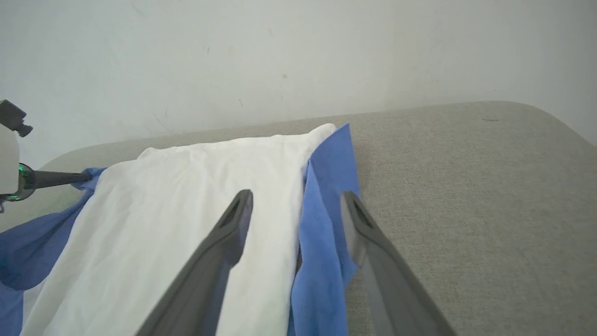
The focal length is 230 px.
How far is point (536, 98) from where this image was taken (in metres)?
0.466

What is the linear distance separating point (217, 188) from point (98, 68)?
55.7 cm

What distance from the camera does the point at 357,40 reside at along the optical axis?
1.470 ft

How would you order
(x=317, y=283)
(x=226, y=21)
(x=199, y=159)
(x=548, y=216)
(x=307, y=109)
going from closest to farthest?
1. (x=317, y=283)
2. (x=548, y=216)
3. (x=199, y=159)
4. (x=226, y=21)
5. (x=307, y=109)

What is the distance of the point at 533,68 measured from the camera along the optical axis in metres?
0.431

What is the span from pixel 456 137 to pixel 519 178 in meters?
0.089

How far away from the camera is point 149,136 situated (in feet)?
2.242

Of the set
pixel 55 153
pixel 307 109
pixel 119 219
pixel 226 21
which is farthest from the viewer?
pixel 55 153

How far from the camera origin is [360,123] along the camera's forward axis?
1.237ft

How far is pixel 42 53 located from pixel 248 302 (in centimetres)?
83.0

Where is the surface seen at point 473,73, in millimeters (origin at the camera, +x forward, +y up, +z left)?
(455, 191, -359)

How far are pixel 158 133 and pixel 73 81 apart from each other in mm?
251

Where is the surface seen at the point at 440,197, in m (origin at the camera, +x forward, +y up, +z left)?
(0.229, -0.031, -0.144)

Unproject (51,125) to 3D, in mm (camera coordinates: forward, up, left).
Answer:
(716, 138, 804)

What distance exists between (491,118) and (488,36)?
0.656ft

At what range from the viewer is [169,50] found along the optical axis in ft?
1.674

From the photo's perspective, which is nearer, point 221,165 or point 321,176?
point 321,176

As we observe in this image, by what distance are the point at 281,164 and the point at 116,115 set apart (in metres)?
0.627

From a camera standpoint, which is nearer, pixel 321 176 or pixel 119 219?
pixel 321 176

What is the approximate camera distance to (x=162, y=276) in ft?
0.706

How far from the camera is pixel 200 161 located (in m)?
0.352

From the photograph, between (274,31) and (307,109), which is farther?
(307,109)

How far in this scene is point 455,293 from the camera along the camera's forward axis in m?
0.165
